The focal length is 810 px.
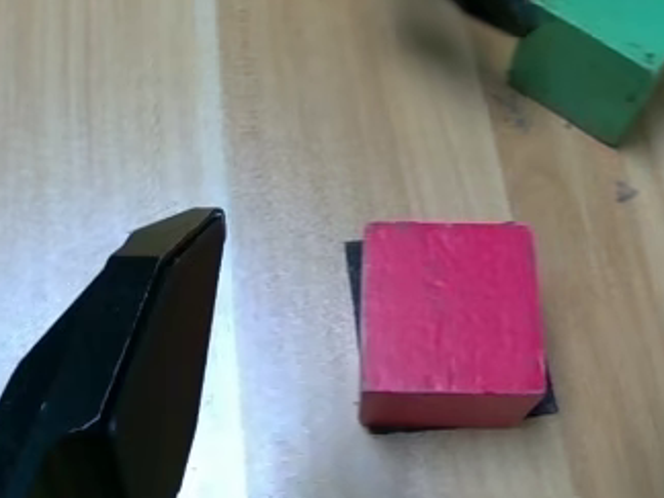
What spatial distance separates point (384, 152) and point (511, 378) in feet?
0.300

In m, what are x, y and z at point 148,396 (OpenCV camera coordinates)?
(-0.020, 0.016, 0.093)

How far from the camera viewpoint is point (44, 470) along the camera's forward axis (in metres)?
0.077

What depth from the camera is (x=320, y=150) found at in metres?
0.246

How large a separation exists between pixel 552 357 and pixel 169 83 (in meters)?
0.143

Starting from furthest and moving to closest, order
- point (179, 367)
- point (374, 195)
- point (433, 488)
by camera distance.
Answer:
point (374, 195) > point (433, 488) > point (179, 367)

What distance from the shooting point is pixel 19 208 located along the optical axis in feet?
0.782

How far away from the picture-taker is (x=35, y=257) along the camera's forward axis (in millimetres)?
232

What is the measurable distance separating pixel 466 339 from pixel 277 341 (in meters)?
0.060

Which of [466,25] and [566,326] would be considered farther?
[466,25]

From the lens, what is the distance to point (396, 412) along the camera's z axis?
19.4 centimetres

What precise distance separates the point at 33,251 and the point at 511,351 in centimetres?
13.6

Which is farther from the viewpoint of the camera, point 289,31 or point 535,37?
point 289,31

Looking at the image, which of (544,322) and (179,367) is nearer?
(179,367)

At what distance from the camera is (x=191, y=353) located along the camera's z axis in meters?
0.112

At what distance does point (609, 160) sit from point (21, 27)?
0.632ft

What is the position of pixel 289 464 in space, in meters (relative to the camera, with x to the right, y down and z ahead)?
(-0.010, 0.054, 0.209)

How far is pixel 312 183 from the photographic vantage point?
0.242 m

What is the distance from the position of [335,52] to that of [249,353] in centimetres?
10.3

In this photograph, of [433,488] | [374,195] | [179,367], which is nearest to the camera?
[179,367]

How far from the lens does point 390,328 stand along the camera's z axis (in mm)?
185

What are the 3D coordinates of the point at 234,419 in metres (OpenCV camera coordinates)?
(-0.025, 0.044, 0.214)

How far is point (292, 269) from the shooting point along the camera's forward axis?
0.756 ft
